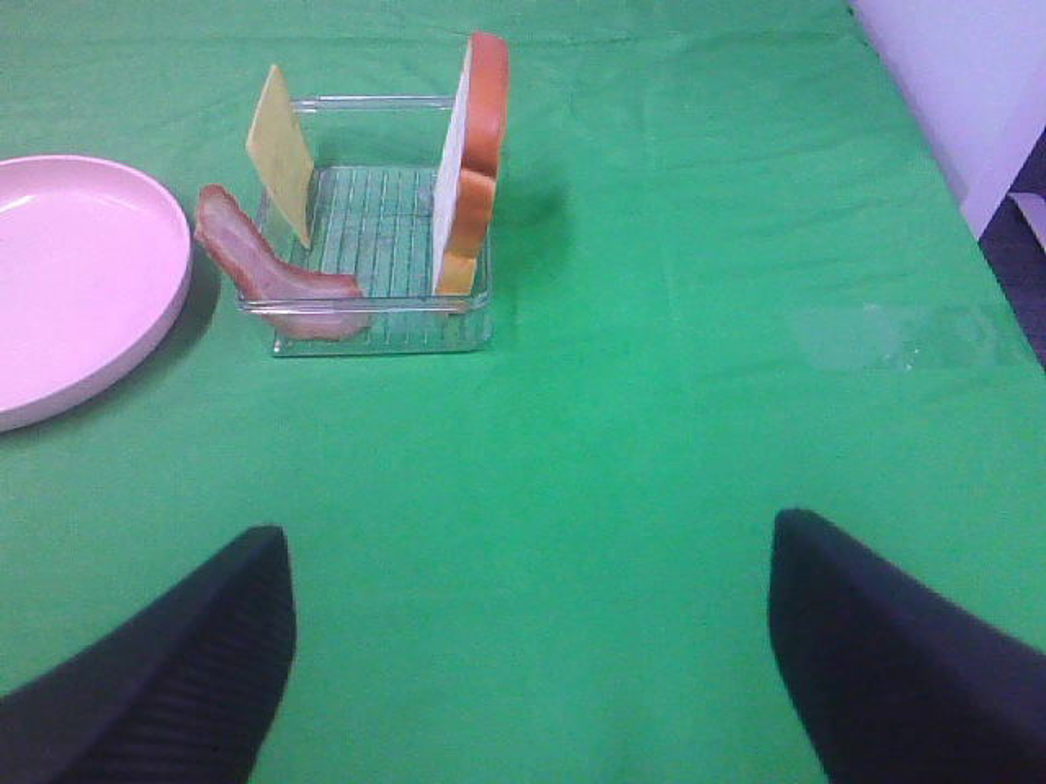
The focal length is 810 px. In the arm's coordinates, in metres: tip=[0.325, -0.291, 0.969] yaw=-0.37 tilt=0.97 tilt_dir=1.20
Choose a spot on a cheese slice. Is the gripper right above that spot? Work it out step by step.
Cheese slice: pixel (278, 147)
Going straight down, the gripper lands: below the image
Error right in the image ≈ -0.140 m
Error up in the image ≈ 0.350 m
Image right, in the arm's axes = (cos(yaw), sin(yaw)) = (cos(-0.37), sin(-0.37)) = (0.932, -0.362)
Image up, in the arm's axes = (-sin(yaw), cos(yaw)) = (0.362, 0.932)
Move = error right × image right + error up × image up = -0.140 × (0.932, -0.362) + 0.350 × (0.362, 0.932) = (-0.004, 0.377) m
New position = tip + move = (0.325, -0.291) + (-0.004, 0.377) = (0.321, 0.086) m
Length of the move = √((-0.004)² + 0.377²) = 0.377 m
Lined up (within 0.02 m)? 0.377 ≥ 0.02, so no
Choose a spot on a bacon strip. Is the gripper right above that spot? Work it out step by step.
Bacon strip: pixel (226, 232)
Going straight down, the gripper lands: below the image
Error right in the image ≈ -0.145 m
Error up in the image ≈ 0.252 m
Image right, in the arm's axes = (cos(yaw), sin(yaw)) = (cos(-0.37), sin(-0.37)) = (0.932, -0.362)
Image up, in the arm's axes = (-sin(yaw), cos(yaw)) = (0.362, 0.932)
Move = error right × image right + error up × image up = -0.145 × (0.932, -0.362) + 0.252 × (0.362, 0.932) = (-0.044, 0.287) m
New position = tip + move = (0.325, -0.291) + (-0.044, 0.287) = (0.281, -0.004) m
Length of the move = √((-0.044)² + 0.287²) = 0.290 m
Lined up (within 0.02 m)? 0.290 ≥ 0.02, so no
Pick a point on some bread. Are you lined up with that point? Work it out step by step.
Bread: pixel (466, 178)
Going straight down, the gripper lands: below the image
Error right in the image ≈ -0.022 m
Error up in the image ≈ 0.268 m
Image right, in the arm's axes = (cos(yaw), sin(yaw)) = (cos(-0.37), sin(-0.37)) = (0.932, -0.362)
Image up, in the arm's axes = (-sin(yaw), cos(yaw)) = (0.362, 0.932)
Move = error right × image right + error up × image up = -0.022 × (0.932, -0.362) + 0.268 × (0.362, 0.932) = (0.077, 0.258) m
New position = tip + move = (0.325, -0.291) + (0.077, 0.258) = (0.402, -0.033) m
Length of the move = √(0.077² + 0.258²) = 0.269 m
Lined up (within 0.02 m)? 0.269 ≥ 0.02, so no
